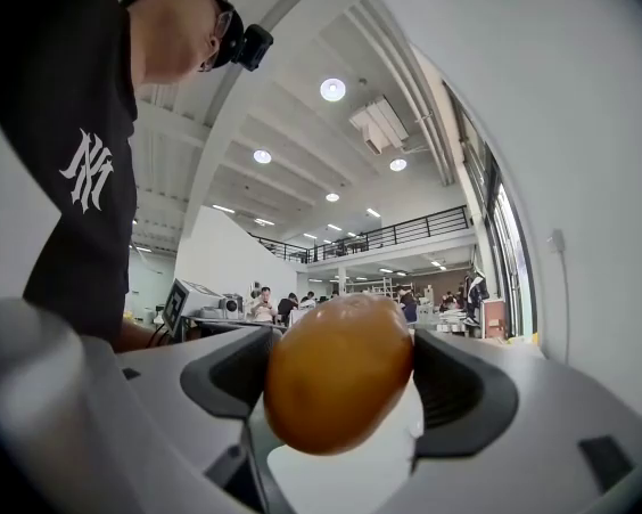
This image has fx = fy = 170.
* **spatial distance the food at 339,370 to the spot at 304,190:** 708 cm
* **Distance (the spot at 294,107, the spot at 342,176):** 298 cm
* **viewer distance to the spot at 319,259:** 814 cm
* **further back: the spot at 342,176 or the food at 339,370:** the spot at 342,176
* **Distance (the spot at 459,312, the spot at 319,259):** 605 cm
